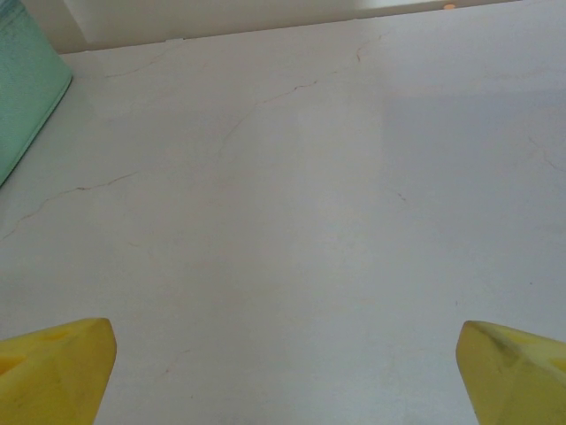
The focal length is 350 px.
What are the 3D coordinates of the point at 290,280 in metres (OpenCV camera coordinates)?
(0.005, 0.036, 0.184)

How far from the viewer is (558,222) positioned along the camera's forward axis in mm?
179

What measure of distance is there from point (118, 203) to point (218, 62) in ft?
0.62

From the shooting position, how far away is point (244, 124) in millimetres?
279

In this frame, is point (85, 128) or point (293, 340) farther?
point (85, 128)

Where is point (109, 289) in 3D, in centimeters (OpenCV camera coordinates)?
(-9.9, 4.4, 19.9)

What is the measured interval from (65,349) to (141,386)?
0.10m

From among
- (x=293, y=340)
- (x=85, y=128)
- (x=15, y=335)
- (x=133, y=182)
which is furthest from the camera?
(x=85, y=128)

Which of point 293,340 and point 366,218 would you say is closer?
point 293,340

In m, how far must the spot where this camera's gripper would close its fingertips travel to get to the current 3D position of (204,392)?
0.09

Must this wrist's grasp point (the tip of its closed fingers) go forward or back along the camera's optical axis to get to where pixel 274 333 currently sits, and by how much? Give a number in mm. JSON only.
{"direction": "forward", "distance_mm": 74}

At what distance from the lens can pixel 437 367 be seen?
0.15 metres

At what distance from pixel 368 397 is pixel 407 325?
0.120ft

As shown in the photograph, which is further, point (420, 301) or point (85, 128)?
point (85, 128)

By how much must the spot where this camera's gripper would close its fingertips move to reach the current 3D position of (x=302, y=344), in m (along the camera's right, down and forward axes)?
(0.009, 0.028, 0.068)

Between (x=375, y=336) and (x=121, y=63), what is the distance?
15.60 inches

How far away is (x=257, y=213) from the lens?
217 millimetres

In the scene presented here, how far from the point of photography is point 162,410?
153 mm

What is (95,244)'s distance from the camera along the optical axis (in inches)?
8.76

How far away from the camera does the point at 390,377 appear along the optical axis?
14.7cm

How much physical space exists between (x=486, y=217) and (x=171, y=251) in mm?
181

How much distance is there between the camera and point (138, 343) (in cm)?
17.5

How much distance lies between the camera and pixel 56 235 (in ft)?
0.77

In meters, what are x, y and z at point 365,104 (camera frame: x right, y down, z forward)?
(0.066, -0.084, 0.270)

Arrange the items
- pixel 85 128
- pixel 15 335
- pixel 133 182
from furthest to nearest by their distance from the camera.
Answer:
pixel 85 128, pixel 133 182, pixel 15 335

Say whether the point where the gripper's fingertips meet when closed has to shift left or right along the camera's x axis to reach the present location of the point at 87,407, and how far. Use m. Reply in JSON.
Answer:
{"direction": "left", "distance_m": 0.048}

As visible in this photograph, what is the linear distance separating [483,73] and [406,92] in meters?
0.06
